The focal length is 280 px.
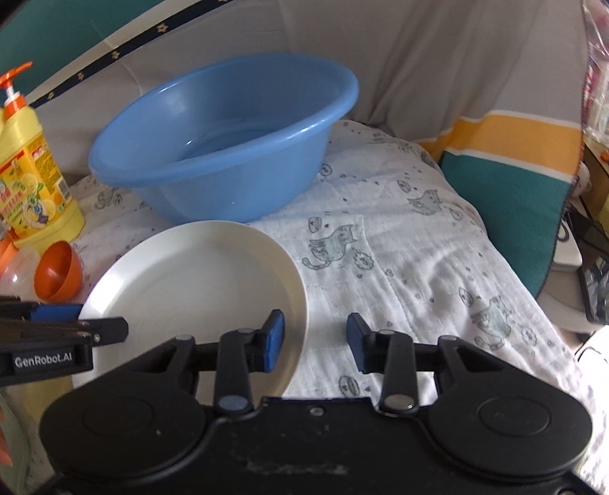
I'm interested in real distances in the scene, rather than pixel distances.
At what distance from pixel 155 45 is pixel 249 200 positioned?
0.987 feet

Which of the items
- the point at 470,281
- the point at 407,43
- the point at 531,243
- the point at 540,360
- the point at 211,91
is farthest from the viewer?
the point at 211,91

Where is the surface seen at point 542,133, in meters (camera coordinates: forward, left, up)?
(0.191, -0.222, 0.115)

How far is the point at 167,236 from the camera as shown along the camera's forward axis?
219 mm

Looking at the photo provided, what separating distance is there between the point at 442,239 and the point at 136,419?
22.8 centimetres

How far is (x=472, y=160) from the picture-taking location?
28.5 cm

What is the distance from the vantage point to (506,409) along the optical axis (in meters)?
0.04

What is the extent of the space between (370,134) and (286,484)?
372 millimetres

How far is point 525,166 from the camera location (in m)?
0.22

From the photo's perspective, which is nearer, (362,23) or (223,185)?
(223,185)

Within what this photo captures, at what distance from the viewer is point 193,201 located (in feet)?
0.66

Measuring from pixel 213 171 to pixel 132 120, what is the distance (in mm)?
216

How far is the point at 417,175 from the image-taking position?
0.27 metres

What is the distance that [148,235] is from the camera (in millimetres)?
248

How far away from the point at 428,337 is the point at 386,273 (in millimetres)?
56

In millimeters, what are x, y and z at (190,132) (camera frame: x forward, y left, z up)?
(336, 170, 163)

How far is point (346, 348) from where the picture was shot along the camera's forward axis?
159 millimetres

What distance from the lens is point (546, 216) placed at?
20.6 cm

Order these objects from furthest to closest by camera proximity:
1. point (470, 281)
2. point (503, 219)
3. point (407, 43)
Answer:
1. point (407, 43)
2. point (503, 219)
3. point (470, 281)

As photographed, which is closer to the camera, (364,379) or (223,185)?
(364,379)

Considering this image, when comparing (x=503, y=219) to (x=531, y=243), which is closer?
(x=531, y=243)

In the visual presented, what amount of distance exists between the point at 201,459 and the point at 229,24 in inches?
16.22

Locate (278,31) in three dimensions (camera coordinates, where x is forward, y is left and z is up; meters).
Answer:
(0.283, 0.048, 0.285)
